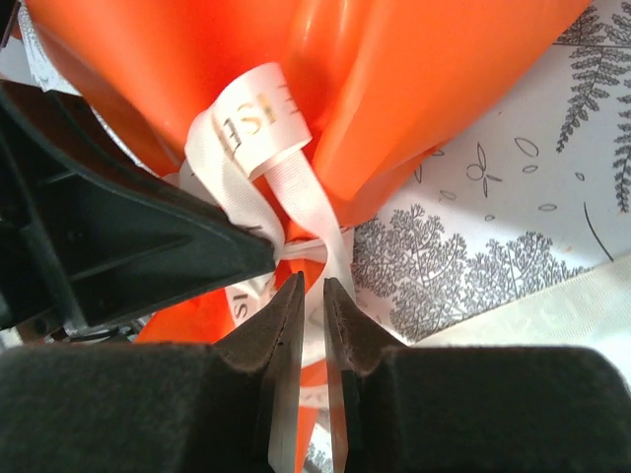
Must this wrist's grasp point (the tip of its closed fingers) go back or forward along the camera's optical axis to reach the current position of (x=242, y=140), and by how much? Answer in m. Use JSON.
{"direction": "back", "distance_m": 0.022}

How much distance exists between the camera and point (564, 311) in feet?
0.482

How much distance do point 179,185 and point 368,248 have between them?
98mm

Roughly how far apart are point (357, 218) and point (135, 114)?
0.122 metres

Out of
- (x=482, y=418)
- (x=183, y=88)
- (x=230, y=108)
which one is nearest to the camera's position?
(x=482, y=418)

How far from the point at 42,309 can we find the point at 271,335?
0.110 meters

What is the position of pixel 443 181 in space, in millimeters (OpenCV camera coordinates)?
(54, -23, 166)

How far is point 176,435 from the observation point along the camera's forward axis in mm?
35

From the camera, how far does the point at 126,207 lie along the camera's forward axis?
15.6 centimetres

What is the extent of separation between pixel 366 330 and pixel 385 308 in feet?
0.391

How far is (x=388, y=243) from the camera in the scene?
0.635ft

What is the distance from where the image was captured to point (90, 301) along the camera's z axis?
0.507 feet

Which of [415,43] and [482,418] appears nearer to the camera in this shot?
[482,418]

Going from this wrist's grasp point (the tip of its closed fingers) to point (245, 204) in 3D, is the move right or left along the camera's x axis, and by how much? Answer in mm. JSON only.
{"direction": "left", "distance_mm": 26}

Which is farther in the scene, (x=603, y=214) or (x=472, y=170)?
(x=472, y=170)

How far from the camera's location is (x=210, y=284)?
162 mm

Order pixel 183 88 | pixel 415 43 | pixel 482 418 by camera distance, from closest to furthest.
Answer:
pixel 482 418
pixel 415 43
pixel 183 88

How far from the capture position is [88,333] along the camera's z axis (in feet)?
0.506

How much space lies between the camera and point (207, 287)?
0.161m

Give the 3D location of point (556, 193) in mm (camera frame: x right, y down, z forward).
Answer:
(86, -15, 138)

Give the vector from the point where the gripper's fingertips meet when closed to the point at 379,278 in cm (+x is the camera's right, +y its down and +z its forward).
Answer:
(3.4, 0.4, 5.5)

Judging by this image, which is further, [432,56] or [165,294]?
[165,294]

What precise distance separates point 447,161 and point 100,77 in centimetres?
15.6

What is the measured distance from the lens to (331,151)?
0.124 meters

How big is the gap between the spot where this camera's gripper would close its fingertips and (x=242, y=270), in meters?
0.033

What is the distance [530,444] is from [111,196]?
16.3cm

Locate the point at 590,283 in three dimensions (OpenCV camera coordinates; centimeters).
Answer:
(9.8, 1.7, 13.9)
